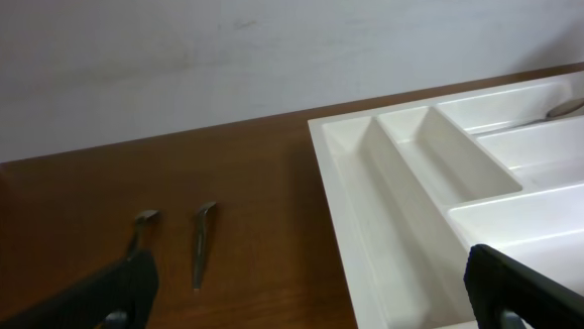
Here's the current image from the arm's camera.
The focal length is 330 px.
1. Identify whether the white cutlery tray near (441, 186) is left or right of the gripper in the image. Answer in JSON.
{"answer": "right"}
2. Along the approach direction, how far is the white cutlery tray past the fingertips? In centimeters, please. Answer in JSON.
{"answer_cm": 24.6}
